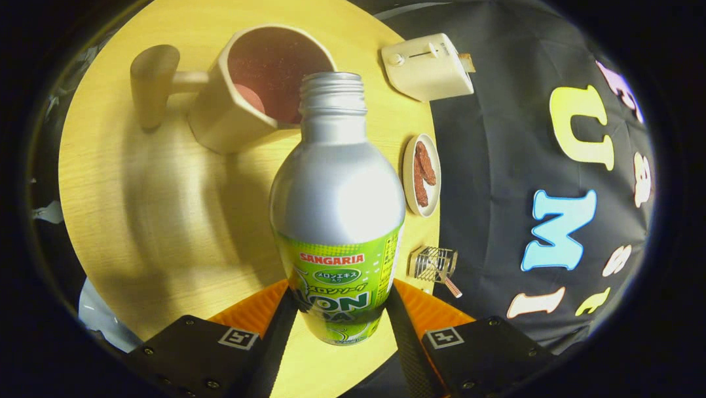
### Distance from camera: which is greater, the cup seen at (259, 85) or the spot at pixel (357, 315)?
That's the cup seen at (259, 85).

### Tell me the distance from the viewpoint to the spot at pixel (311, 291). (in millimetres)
Looks like 96 millimetres.

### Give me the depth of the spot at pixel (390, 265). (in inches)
It's 3.9 inches away.

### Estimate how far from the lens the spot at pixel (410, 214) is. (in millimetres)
477 millimetres.

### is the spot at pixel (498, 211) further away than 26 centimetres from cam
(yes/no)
Yes

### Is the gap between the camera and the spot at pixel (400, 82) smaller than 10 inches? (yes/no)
No

